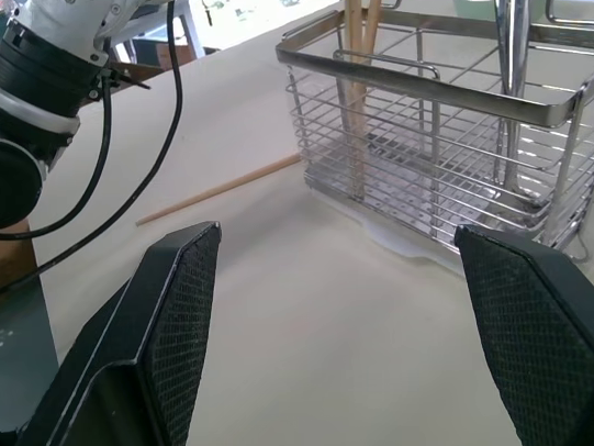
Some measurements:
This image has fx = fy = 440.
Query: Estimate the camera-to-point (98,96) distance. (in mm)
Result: 291 mm
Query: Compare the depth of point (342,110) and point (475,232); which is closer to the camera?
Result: Point (475,232)
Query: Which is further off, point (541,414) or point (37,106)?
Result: Point (37,106)
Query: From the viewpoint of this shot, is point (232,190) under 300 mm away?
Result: No
